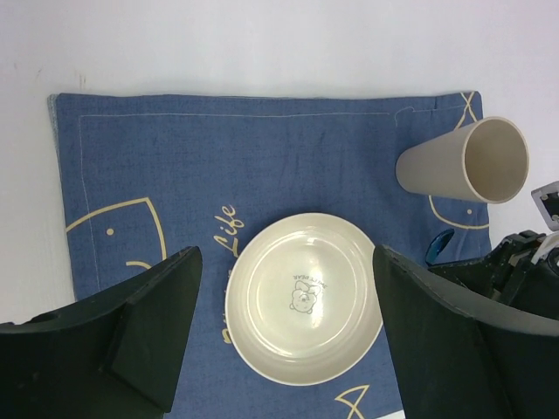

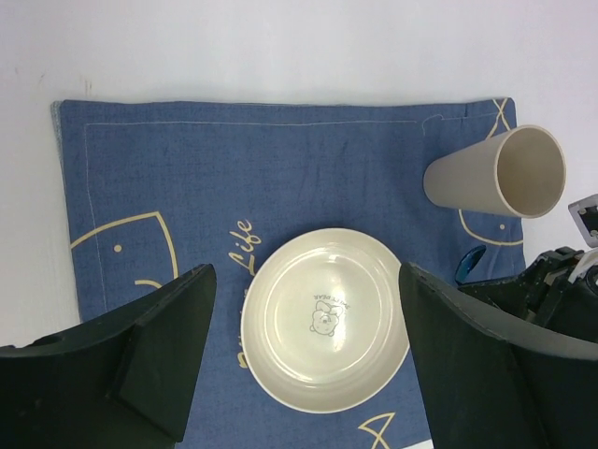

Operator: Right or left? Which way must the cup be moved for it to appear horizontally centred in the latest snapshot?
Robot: Left
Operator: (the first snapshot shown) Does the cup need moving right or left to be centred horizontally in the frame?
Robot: Left
